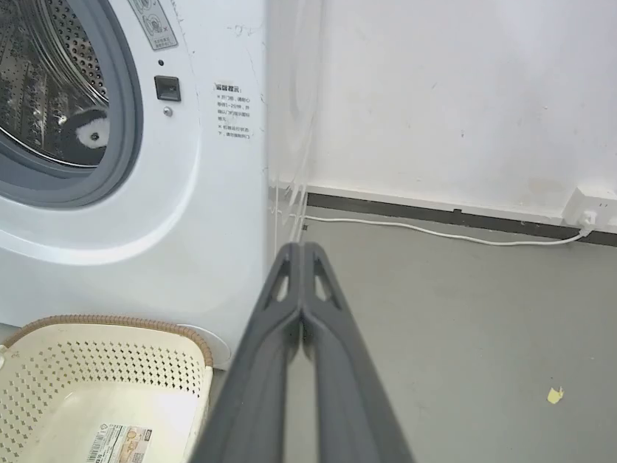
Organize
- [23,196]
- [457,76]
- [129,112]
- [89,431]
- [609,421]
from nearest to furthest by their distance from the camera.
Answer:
[129,112] < [23,196] < [89,431] < [609,421] < [457,76]

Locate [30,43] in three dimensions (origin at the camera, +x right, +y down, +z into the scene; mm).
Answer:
(-468, -316, 598)

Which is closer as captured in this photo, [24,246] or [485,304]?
[24,246]

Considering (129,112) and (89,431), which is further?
(89,431)

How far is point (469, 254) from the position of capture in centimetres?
94.1

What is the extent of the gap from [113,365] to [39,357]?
0.343 ft

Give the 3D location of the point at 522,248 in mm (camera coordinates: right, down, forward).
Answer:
(572, 45, 977)

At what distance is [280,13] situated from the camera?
12.81 inches

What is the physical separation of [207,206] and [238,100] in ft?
0.401

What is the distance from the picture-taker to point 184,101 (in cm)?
35.8

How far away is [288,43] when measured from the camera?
0.382 metres

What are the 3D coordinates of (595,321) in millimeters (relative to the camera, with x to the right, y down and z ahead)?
(640, 200, 798)

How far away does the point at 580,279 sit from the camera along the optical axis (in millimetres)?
899

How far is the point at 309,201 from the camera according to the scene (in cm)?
97.4

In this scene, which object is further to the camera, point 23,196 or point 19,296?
point 19,296

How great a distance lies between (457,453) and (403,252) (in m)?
0.479

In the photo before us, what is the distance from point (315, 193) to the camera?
957mm

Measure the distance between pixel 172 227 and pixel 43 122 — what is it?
0.368 m

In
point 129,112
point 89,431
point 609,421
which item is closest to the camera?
point 129,112

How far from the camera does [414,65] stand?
792mm

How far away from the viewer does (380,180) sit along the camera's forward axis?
931 millimetres

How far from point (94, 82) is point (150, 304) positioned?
1.310 ft

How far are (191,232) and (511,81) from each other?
0.746m
